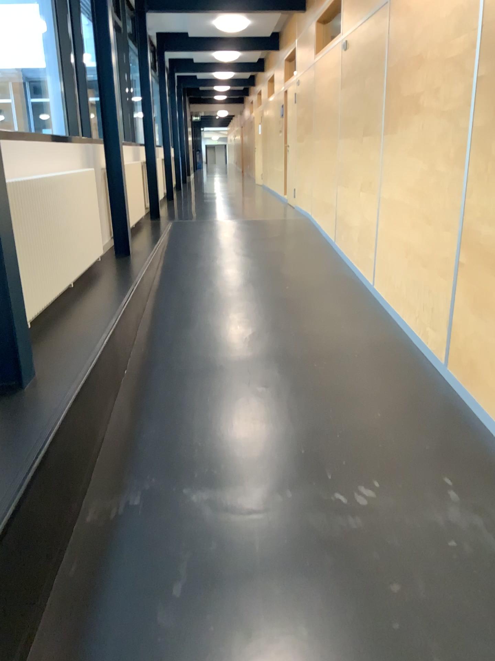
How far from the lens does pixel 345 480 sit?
2.51 meters

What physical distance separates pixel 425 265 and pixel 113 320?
2.08 meters

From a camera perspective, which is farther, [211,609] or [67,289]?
[67,289]

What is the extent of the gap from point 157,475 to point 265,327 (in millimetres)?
1847

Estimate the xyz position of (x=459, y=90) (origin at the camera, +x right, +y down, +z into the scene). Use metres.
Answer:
(1.19, -1.30, 3.05)

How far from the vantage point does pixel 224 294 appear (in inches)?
193

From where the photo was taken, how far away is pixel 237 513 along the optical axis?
2.29 m

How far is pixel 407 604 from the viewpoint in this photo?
6.00 feet

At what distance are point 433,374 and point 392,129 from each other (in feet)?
6.41

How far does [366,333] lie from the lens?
4.05 m

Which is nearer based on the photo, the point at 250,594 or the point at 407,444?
the point at 250,594

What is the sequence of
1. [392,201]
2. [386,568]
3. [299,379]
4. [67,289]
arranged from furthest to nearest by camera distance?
1. [392,201]
2. [67,289]
3. [299,379]
4. [386,568]

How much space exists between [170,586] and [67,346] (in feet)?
4.61

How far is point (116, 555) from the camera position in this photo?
6.82 feet

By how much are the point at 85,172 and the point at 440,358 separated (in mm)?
2997

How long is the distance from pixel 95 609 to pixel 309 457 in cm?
122

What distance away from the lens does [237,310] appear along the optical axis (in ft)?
14.9

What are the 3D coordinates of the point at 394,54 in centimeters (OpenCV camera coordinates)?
(111, -201, 409)

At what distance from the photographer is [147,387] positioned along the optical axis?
336 centimetres

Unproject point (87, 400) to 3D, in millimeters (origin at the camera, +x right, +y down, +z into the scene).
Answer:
(-733, 355, 2520)

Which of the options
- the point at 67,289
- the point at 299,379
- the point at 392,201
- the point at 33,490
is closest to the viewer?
the point at 33,490

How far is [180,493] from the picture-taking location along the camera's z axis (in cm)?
243

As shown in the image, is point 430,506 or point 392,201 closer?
point 430,506
